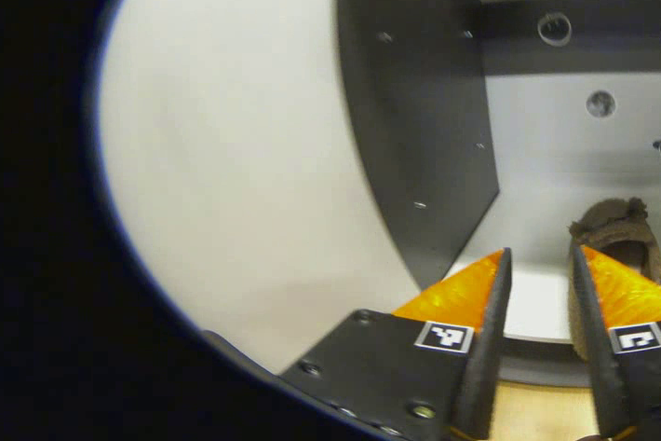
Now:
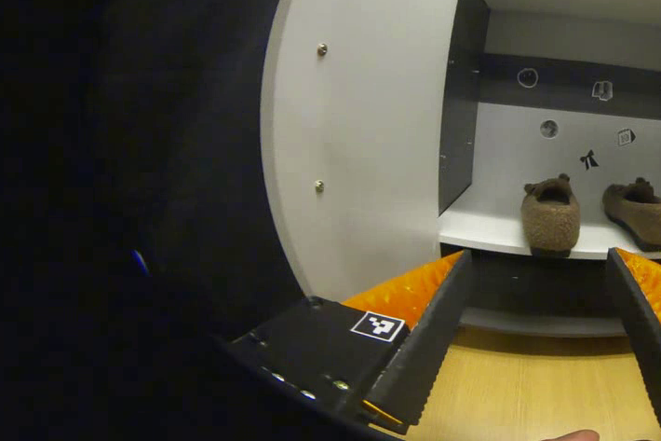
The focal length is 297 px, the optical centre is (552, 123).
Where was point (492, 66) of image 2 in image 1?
[495, 19]
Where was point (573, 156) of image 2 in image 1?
[643, 141]
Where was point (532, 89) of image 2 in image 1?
[564, 46]
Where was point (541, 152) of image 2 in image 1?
[594, 141]
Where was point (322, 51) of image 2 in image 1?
out of view
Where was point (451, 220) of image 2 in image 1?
hidden
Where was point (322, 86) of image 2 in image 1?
out of view
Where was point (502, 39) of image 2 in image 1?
out of view
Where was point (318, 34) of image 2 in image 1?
out of view
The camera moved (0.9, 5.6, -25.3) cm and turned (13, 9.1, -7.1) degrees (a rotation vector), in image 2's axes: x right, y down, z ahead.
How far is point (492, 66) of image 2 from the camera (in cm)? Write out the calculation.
In image 1: (495, 19)
Lens distortion: too large to triangulate
Depth ≈ 63.4 cm
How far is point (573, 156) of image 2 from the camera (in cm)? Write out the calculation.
In image 1: (643, 141)
Lens distortion: small
Without the rotation = (643, 141) rotated by (-13, -9.1, 7.1) degrees = (589, 217)
Parallax in y = 217 - 156 = 61 px
Pixels from centre = 217 - 123 = 94 px
Depth = (focal length × move down - pixels from centre × move ahead) / parallax = (297 × 5.6 - 94 × (-25.3)) / 61 = (1663.2 - (-2378.2)) / 61 = 4041.4 / 61 = 66.3 cm
